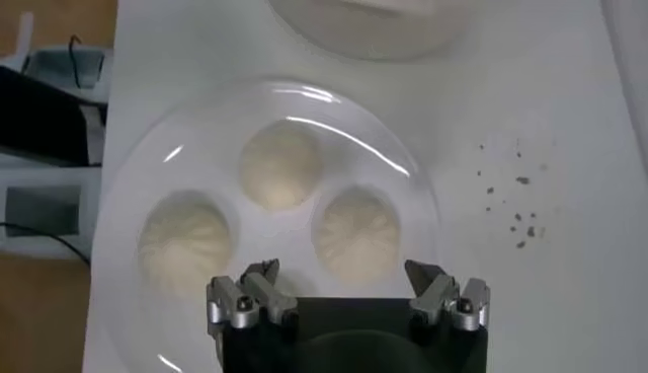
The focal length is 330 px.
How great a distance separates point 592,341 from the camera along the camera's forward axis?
33.9cm

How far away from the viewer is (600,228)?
365 mm

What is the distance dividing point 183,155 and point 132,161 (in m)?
0.05

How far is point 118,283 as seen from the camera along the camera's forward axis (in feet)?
0.98

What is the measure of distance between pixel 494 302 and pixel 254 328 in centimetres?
29.3

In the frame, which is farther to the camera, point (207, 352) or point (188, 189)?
point (188, 189)

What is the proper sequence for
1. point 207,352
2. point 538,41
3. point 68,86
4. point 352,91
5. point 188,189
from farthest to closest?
point 68,86 > point 538,41 > point 352,91 > point 188,189 > point 207,352

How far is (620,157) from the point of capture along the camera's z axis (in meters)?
0.39

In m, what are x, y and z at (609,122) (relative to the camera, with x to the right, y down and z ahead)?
(0.336, -0.079, 0.393)

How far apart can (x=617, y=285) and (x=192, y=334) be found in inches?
17.30

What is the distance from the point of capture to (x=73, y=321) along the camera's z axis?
98.1 cm

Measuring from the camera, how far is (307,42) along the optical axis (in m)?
0.38

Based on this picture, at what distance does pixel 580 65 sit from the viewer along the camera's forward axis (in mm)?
406

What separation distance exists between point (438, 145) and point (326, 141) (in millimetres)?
128

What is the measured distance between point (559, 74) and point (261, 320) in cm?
45.0

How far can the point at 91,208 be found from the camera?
2.692 feet

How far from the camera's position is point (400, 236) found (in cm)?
33.6

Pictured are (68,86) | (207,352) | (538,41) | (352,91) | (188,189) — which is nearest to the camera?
(207,352)

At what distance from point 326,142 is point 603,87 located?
35.1 cm

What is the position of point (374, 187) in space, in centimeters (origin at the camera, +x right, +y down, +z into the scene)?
(4.8, -0.1, 34.3)

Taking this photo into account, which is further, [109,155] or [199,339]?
[109,155]

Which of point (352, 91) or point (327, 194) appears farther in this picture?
point (352, 91)

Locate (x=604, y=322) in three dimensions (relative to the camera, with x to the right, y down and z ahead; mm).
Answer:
(290, 141, 344)
